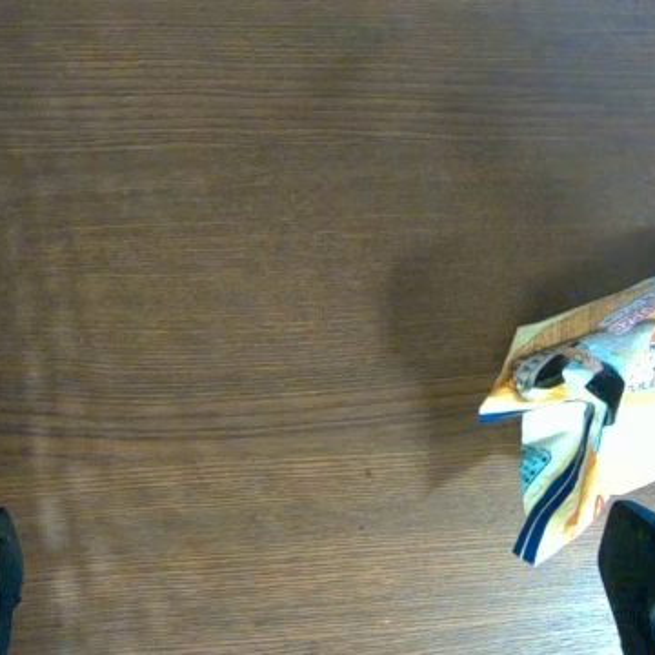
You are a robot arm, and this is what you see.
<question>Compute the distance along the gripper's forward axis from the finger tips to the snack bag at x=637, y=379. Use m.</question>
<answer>Approximately 0.177 m.</answer>
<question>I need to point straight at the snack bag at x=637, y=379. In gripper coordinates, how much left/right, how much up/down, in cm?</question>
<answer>Move 15.8 cm to the right and 7.6 cm down.</answer>
